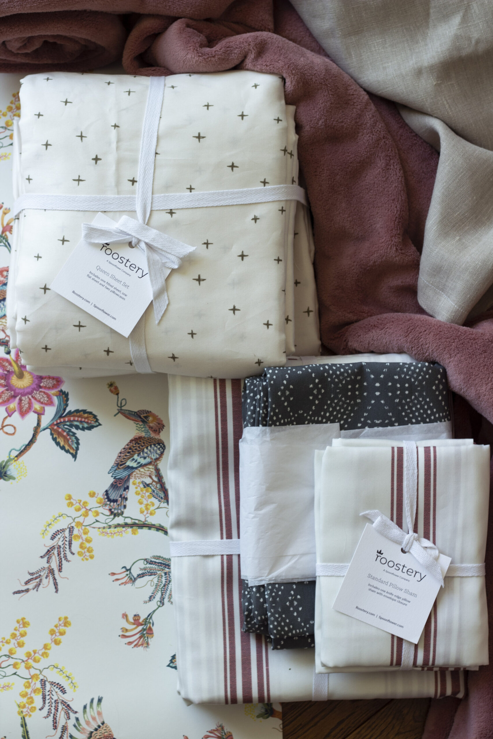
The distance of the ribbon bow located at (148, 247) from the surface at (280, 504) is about twenty-five centimetres.
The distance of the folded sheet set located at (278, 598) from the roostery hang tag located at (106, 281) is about thirty-one centimetres.
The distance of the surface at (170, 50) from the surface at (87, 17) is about eight centimetres.
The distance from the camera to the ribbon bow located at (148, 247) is seventy centimetres.
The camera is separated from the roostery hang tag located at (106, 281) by seventy centimetres.
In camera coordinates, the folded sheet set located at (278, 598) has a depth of seventy centimetres.
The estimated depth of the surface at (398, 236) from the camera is seventy-five centimetres.
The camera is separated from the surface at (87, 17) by seventy-two centimetres.
